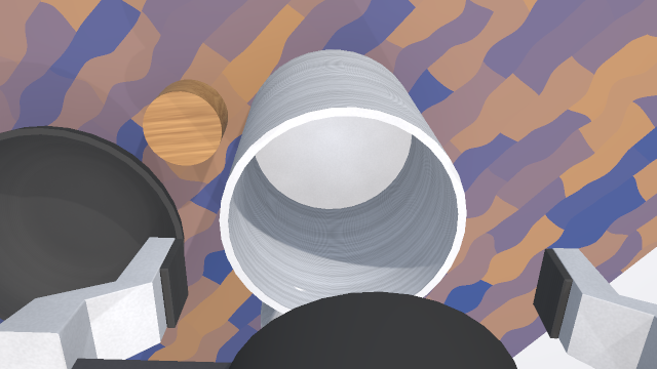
[request] What's the camera depth reading for the mug at <339, 188> in centimeters? No need to be exact.
[reply] Around 30 cm.
[request] The cylinder at <186, 122> is less than 60 cm from camera, true?
[reply] Yes.
[request] For my depth test, please say which of the spot at pixel <87, 135> and the spot at pixel <528, 299> is the farther object.
[reply] The spot at pixel <528, 299>.
